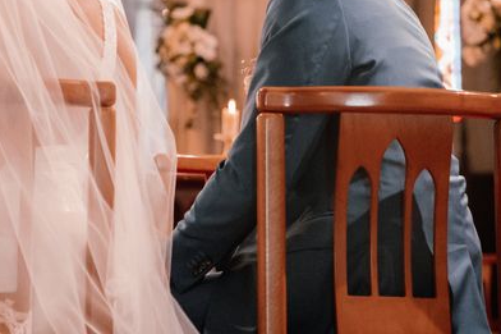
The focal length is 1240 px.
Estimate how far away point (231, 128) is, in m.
6.598
